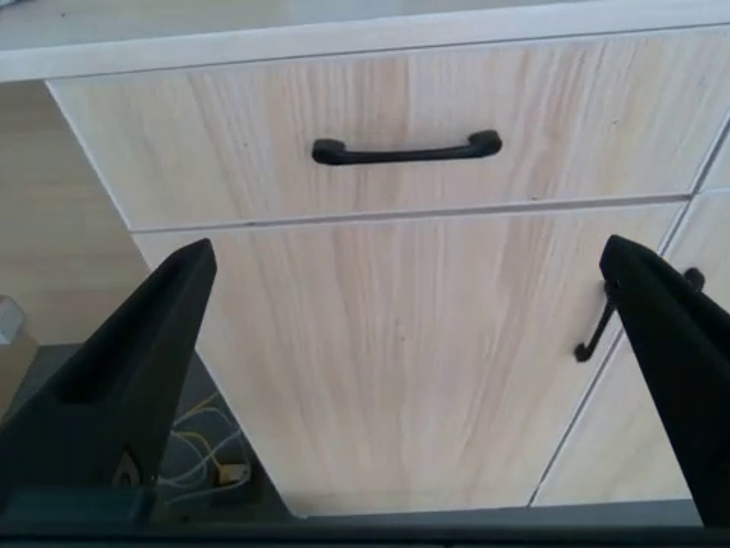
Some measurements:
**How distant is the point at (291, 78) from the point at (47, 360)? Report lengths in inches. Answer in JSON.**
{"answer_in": 48.9}

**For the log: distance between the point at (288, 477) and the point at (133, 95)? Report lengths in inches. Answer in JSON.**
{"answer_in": 24.5}

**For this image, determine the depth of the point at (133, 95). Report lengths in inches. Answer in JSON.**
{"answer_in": 12.7}

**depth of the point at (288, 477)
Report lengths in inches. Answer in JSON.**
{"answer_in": 30.3}

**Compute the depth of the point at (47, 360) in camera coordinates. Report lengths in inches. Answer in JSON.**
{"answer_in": 49.2}

